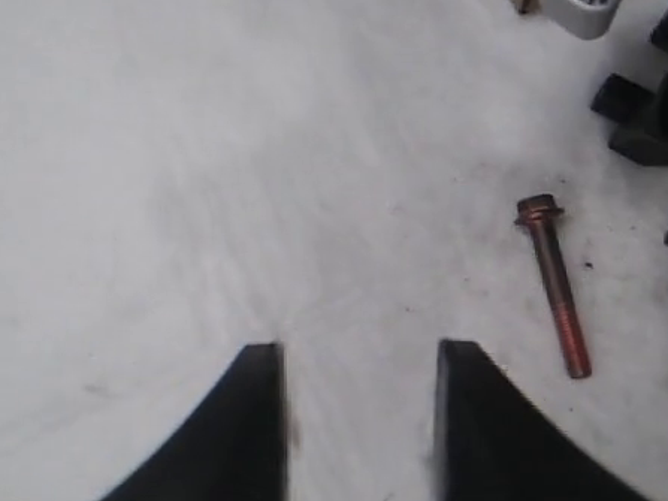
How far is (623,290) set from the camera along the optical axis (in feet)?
1.000

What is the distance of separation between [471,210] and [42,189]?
18.1 cm

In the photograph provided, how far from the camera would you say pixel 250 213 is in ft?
1.024

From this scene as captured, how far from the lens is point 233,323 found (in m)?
0.304

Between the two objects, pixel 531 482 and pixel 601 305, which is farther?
pixel 601 305

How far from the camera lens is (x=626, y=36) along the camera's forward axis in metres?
0.326

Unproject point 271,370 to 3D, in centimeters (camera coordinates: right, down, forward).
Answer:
(-0.9, 1.7, 10.6)

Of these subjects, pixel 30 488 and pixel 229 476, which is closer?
pixel 229 476

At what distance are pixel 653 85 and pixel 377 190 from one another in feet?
0.435

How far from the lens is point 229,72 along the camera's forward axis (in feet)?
1.059

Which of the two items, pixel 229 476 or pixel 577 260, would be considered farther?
pixel 577 260

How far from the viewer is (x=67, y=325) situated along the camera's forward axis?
30.4 centimetres

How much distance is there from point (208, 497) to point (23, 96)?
0.284 meters

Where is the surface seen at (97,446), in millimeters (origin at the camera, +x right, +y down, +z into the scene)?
(-91, 75, 296)

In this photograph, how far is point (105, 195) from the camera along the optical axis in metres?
0.313

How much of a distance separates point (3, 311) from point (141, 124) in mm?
93

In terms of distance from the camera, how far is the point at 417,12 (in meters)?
0.329

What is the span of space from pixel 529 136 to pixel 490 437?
0.250 meters

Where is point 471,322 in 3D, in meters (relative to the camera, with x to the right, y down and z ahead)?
(0.056, 0.029, 0.303)

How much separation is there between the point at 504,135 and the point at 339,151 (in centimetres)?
7.2

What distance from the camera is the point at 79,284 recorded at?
0.307 m
